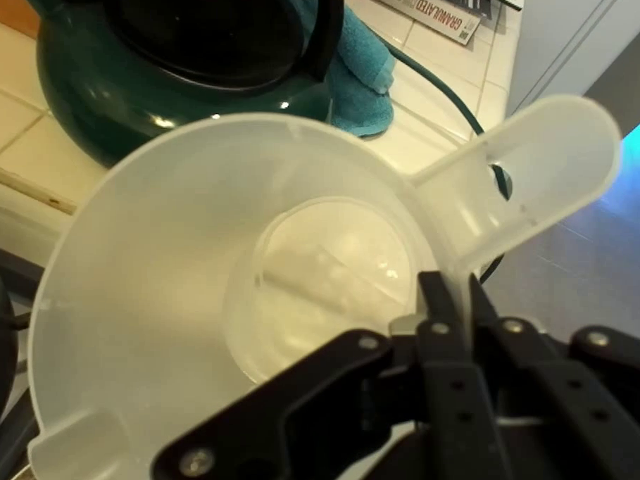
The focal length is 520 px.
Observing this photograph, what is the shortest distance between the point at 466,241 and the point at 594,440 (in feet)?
0.283

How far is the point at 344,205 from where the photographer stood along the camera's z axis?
19.0cm

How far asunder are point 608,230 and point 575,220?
0.586 ft

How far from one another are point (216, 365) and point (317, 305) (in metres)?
0.051

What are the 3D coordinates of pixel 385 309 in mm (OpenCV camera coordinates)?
(24, 26, 188)

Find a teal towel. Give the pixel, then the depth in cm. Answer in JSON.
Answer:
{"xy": [364, 91], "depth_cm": 48.0}

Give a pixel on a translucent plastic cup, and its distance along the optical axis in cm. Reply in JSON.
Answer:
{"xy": [134, 266], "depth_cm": 19.6}

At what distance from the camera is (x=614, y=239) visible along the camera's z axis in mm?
2133

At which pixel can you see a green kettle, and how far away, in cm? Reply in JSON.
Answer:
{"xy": [114, 105], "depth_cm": 34.4}

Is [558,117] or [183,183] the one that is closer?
[558,117]

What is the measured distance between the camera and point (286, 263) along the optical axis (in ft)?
0.664

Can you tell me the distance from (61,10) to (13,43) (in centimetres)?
10.9

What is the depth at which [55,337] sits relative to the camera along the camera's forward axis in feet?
0.591

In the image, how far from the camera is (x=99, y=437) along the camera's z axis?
18.4cm

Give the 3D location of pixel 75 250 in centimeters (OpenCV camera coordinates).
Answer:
(-8.2, 0.4, 18.2)

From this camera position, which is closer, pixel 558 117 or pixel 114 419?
pixel 558 117

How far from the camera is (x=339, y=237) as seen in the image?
194mm

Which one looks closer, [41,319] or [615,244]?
[41,319]

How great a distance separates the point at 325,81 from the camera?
407mm

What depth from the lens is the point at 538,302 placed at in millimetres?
1760
